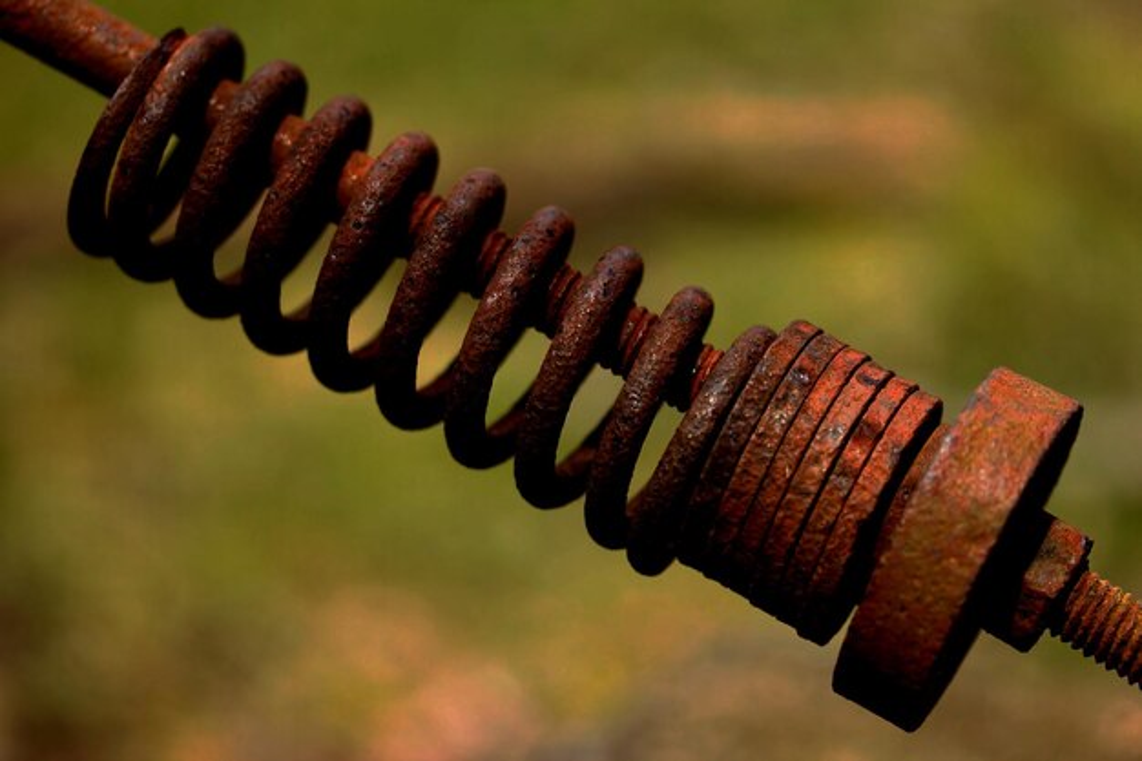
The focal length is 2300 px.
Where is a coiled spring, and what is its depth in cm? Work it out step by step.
Position in the image: (734, 438)
Edges: (99, 125), (872, 526)
Apparent span = sqrt((872 - 99)^2 + (526 - 125)^2) = 871 px
Actual span: about 15.0 cm
Depth = focal length * actual span / apparent span = 2300 * 15.0 / 871 = 39.6 cm
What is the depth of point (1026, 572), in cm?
37.6
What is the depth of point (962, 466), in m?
0.363
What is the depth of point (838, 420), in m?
0.373
